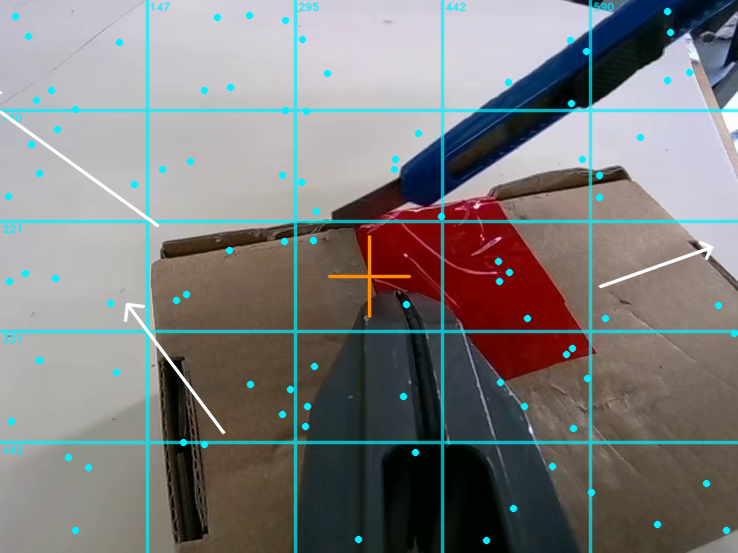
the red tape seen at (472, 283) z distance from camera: 11.6 centimetres
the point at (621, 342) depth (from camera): 10.1 centimetres
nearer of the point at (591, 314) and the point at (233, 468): the point at (233, 468)
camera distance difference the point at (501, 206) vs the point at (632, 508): 5.2 centimetres
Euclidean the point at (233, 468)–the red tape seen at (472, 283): 7.0 centimetres
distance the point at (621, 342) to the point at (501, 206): 5.1 centimetres
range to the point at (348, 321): 10.6 centimetres
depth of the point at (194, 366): 9.0 centimetres
